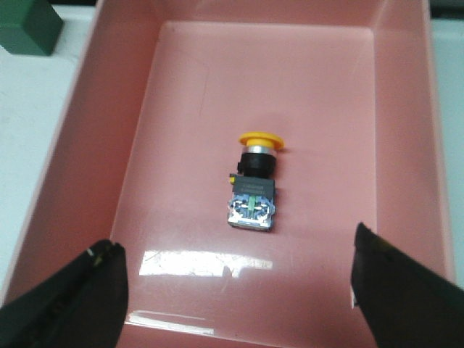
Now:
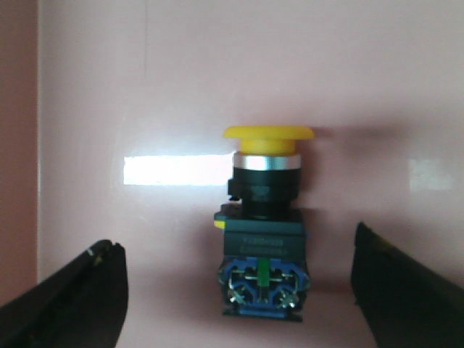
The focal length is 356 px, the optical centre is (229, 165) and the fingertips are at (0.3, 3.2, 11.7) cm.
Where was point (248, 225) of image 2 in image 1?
[246, 178]
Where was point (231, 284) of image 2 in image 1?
[234, 208]
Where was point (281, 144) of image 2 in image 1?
[268, 142]
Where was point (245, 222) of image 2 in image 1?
[245, 177]
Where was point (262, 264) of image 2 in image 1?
[251, 198]
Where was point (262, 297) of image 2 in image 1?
[249, 216]
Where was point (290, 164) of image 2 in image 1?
[271, 153]
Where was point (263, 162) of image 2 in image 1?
[258, 149]
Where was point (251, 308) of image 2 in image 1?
[244, 221]
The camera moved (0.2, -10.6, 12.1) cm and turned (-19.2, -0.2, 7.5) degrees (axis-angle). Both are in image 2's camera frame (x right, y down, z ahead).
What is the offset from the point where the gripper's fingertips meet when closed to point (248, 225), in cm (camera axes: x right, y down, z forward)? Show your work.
Match in image 1: (246, 178)
Lens distortion: small
Corrected for the turn = (246, 178) rotated by (19.2, 0.2, -7.5) degrees = (242, 53)
Parallax in y = 53 - 225 = -172 px
Pixels from centre = 53 - 165 = -112 px
Depth = (focal length * move down - pixels from centre * move ahead) / parallax = (356 * (-10.6) - (-112) * 12.1) / (-172) = (-3773.6 - (-1355.2)) / (-172) = -2418.4 / (-172) = 14.1 cm
Right of the camera = (x - centre x) * depth / focal length = (248 - 229) * 14.1 / 356 = 0.8 cm
Down from the camera = (y - centre y) * depth / focal length = (225 - 165) * 14.1 / 356 = 2.4 cm
Offset = (right, down, depth) - fingertips = (0.8, 2.4, 14.1) - (0.3, 3.2, 11.7) = (0.5, -0.8, 2.4) cm
Is that point where the fingertips would close? no
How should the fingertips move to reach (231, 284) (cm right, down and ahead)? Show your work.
Match in image 1: (234, 208)
Lens distortion: small
Corrected for the turn = (234, 208) rotated by (19.2, 0.2, -7.5) degrees = (233, 87)
Parallax in y = 87 - 284 = -197 px
Pixels from centre = 87 - 165 = -78 px
Depth = (focal length * move down - pixels from centre * move ahead) / parallax = (356 * (-10.6) - (-78) * 12.1) / (-197) = (-3773.6 - (-943.8)) / (-197) = -2829.8 / (-197) = 14.4 cm
Right of the camera = (x - centre x) * depth / focal length = (231 - 229) * 14.4 / 356 = 0.1 cm
Down from the camera = (y - centre y) * depth / focal length = (284 - 165) * 14.4 / 356 = 4.8 cm
Offset = (right, down, depth) - fingertips = (0.1, 4.8, 14.4) - (0.3, 3.2, 11.7) = (-0.2, 1.6, 2.7) cm
Is that point where the fingertips would close? no
